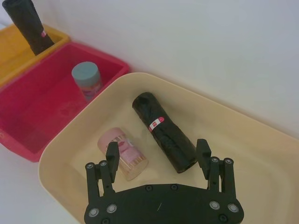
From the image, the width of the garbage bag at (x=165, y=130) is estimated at 0.044m.
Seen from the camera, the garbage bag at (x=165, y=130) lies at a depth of 0.313m.
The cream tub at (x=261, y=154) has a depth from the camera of 0.302m.
